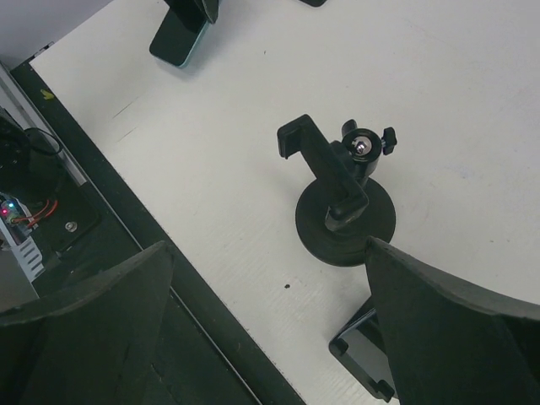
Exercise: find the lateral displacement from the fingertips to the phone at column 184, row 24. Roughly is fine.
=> left: 0.12m
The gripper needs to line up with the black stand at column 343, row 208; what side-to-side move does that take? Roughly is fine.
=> right: 0.04m
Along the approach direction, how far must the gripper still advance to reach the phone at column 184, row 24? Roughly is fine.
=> 0.40m
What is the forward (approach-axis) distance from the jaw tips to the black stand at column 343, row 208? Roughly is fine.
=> 0.04m
